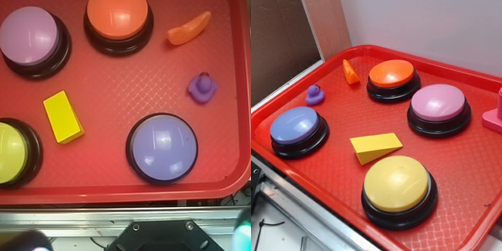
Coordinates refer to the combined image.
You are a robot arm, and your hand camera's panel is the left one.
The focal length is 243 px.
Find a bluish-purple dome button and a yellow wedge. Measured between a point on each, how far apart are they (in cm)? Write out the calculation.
Bluish-purple dome button: pixel (162, 147), depth: about 26.7 cm
Yellow wedge: pixel (63, 117), depth: about 28.2 cm
Difference across the image: about 12.1 cm
Depth difference = 28.2 - 26.7 = 1.5 cm
Straight-line distance = sqrt(difference across the image^2 + depth difference^2) = sqrt(12.1^2 + 1.5^2) = 12.2 cm
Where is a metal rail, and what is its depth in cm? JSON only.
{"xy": [92, 216], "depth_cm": 28.8}
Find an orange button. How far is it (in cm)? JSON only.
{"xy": [118, 13], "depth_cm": 26.9}
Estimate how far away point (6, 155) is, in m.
0.258
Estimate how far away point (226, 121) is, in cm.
30.5
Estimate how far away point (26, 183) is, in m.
0.289
